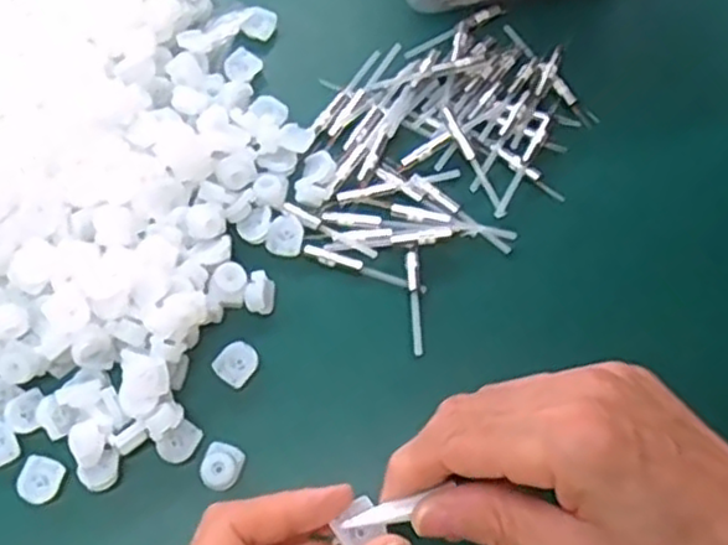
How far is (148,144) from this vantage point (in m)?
0.38

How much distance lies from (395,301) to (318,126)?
0.10m

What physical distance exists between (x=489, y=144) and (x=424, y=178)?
0.04 m

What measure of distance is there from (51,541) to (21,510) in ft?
0.06

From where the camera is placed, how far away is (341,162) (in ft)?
1.32

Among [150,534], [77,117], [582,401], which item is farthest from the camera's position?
[77,117]

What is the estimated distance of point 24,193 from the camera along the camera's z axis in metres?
0.36

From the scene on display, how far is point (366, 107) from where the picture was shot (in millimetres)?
418

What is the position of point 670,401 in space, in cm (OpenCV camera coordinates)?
(10.0, 4.2, 27.0)

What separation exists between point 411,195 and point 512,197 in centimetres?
5.0

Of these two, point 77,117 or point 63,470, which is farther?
point 77,117

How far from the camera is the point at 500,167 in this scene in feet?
1.34

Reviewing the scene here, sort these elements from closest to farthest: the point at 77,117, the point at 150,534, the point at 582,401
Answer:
the point at 582,401 → the point at 150,534 → the point at 77,117

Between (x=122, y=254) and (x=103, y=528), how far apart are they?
0.12m

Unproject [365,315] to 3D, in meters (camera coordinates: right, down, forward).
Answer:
(0.001, 0.020, 0.377)

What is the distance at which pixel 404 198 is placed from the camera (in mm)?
398

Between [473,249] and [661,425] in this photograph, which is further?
[473,249]

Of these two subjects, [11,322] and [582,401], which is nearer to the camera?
[582,401]

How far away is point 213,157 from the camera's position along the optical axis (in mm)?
388

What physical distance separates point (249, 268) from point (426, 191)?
0.09 m

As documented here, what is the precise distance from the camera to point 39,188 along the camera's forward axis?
35.9 cm

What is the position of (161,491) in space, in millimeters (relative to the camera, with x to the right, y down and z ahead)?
(-86, 93, 344)

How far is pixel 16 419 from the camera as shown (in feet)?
1.14
